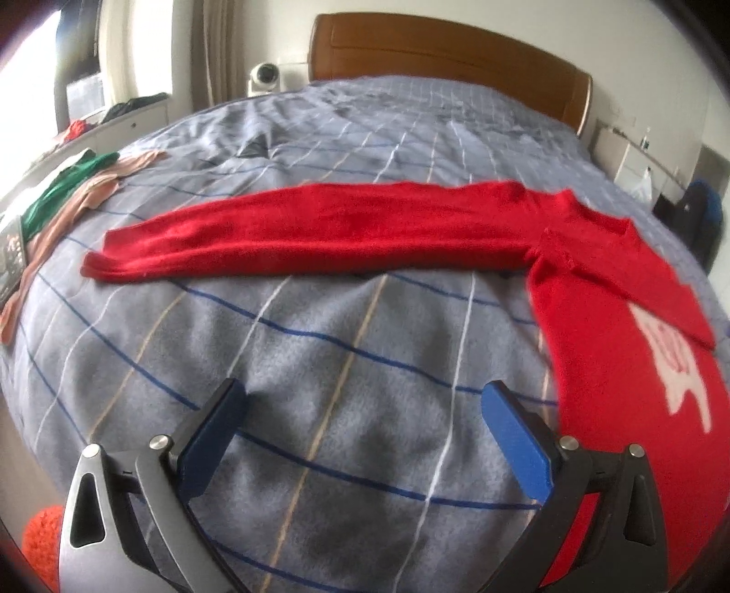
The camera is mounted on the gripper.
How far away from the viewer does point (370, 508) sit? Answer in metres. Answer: 0.078 m
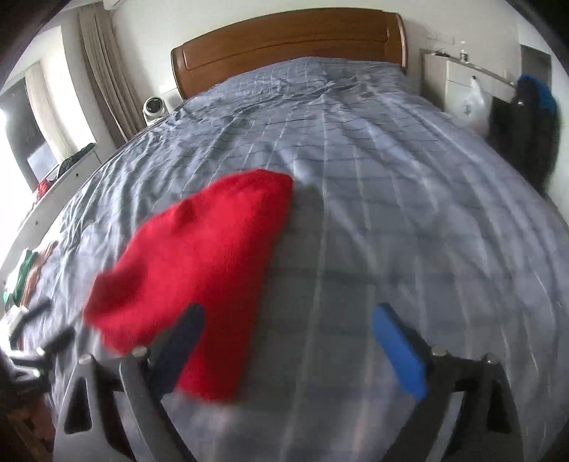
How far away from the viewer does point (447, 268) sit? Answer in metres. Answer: 0.173 m
